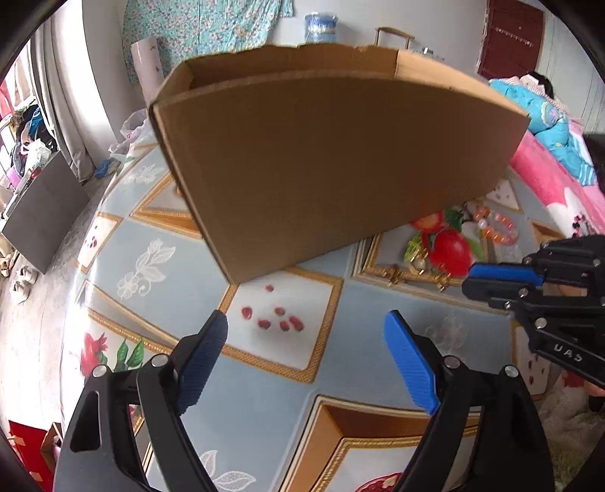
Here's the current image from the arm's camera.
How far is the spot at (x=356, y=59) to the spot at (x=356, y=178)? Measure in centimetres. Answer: 25.2 cm
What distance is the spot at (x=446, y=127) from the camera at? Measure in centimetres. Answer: 9.6 cm
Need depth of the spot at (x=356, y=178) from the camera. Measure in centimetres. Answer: 10.8 cm
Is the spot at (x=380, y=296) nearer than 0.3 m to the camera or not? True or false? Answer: True
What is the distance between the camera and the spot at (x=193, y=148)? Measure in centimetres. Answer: 6.7 cm
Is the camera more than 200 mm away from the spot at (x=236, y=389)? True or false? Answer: False
